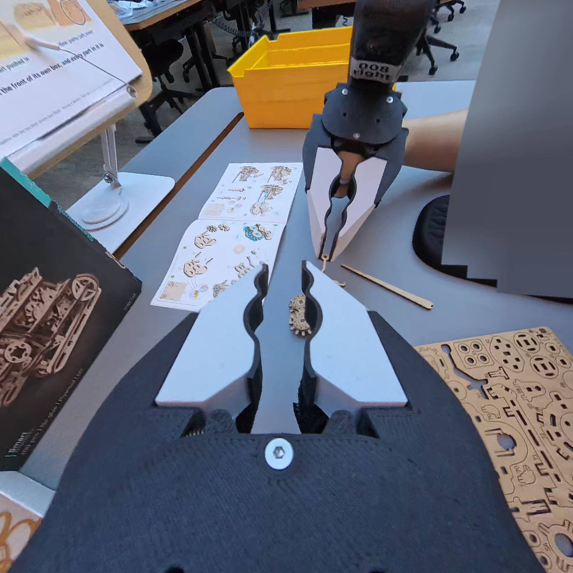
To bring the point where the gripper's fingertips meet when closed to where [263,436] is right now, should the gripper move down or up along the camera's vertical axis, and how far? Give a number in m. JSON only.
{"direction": "down", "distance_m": 0.047}

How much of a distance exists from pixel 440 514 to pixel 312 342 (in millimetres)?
48

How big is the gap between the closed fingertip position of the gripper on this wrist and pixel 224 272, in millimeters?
172

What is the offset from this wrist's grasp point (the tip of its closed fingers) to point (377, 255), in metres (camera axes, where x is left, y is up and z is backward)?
(-0.112, 0.024, -0.141)

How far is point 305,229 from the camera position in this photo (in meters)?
0.333

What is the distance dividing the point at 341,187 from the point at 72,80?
13.04 inches

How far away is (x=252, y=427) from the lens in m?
0.207

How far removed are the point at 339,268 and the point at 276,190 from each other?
0.184m

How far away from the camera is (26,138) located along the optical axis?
243mm

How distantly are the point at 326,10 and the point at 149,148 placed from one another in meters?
1.495

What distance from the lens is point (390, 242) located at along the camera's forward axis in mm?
303

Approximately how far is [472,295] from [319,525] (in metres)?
0.283

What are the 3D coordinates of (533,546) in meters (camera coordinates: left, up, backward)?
(-0.155, -0.162, -0.150)

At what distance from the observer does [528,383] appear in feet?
0.650

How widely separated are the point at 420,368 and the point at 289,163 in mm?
430

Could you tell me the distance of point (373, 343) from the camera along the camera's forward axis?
81mm

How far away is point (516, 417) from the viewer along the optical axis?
0.187 metres

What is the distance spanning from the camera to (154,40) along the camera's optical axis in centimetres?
167.6

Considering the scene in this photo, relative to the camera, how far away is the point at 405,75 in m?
2.324

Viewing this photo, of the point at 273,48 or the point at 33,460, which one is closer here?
the point at 33,460

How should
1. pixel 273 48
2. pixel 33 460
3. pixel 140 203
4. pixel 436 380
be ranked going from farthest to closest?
1. pixel 273 48
2. pixel 140 203
3. pixel 33 460
4. pixel 436 380

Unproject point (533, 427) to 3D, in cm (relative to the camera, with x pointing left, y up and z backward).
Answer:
(-18.8, -10.7, -18.2)

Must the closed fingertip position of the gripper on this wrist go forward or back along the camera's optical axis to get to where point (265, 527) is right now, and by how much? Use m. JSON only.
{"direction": "back", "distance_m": 0.112}

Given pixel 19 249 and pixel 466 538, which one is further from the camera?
pixel 19 249

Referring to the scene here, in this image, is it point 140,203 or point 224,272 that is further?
point 140,203

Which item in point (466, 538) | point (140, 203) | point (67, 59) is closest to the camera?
point (466, 538)

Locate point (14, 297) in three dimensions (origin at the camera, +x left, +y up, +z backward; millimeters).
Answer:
(211, -8, -187)
